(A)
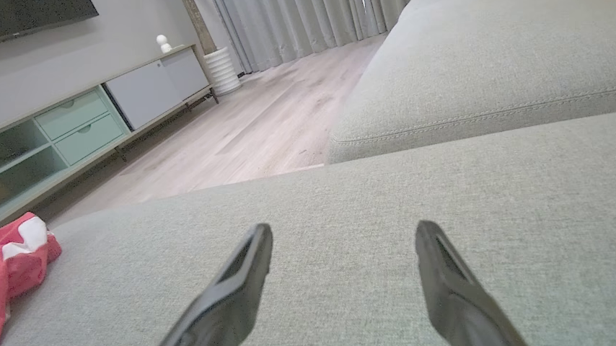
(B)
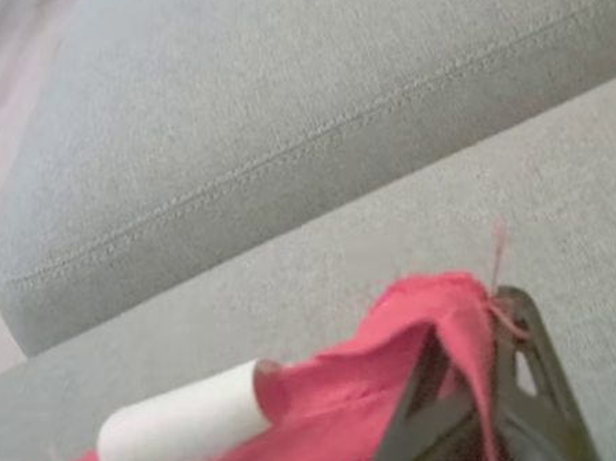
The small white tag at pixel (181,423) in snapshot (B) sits 0.11 meters from the camera.
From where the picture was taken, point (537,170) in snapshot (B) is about 0.26 meters away.
